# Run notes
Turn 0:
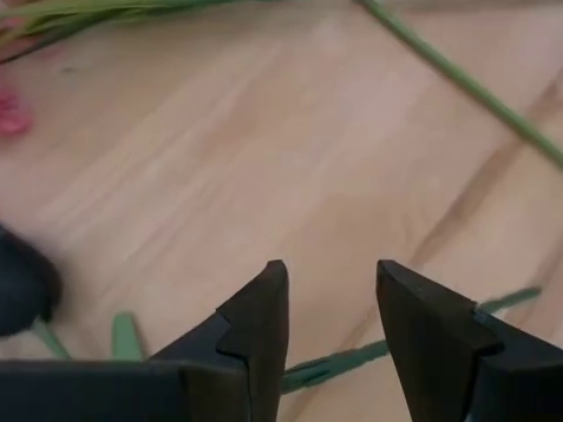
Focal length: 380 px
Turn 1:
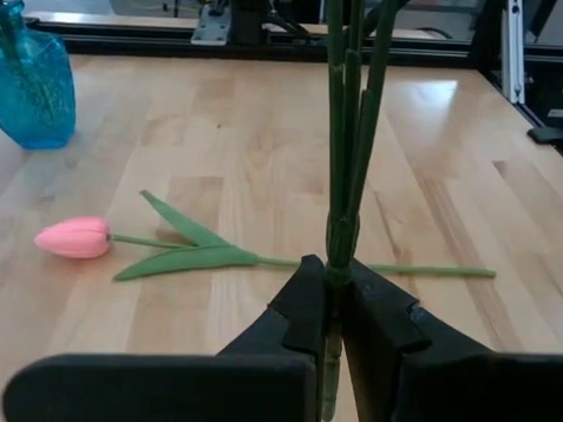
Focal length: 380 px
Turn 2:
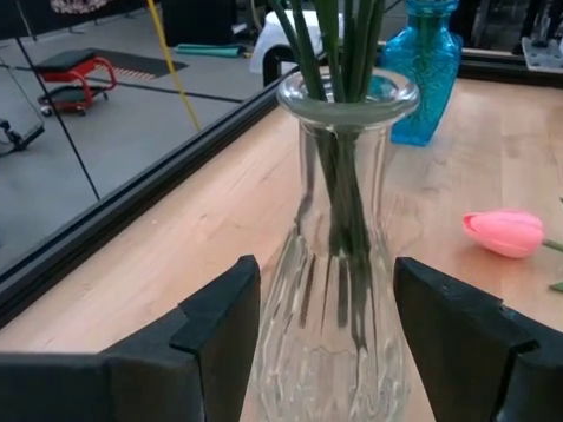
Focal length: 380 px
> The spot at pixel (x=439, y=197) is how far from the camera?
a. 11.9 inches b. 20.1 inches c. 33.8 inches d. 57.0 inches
a. 11.9 inches
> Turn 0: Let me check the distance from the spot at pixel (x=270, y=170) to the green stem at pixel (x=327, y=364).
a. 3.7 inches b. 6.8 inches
a. 3.7 inches
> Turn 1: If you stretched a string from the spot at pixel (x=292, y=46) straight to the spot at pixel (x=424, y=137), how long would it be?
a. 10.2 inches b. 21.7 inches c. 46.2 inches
a. 10.2 inches
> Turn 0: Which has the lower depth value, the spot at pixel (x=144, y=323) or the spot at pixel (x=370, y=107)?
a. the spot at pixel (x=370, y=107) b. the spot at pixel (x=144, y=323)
b. the spot at pixel (x=144, y=323)
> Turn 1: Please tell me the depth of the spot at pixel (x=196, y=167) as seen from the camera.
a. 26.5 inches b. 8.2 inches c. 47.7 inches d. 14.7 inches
d. 14.7 inches
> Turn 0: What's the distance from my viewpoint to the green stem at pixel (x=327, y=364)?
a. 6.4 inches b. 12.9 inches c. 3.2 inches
a. 6.4 inches
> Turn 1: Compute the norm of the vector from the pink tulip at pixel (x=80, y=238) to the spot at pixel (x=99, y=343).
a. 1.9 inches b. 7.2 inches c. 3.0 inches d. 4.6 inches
c. 3.0 inches
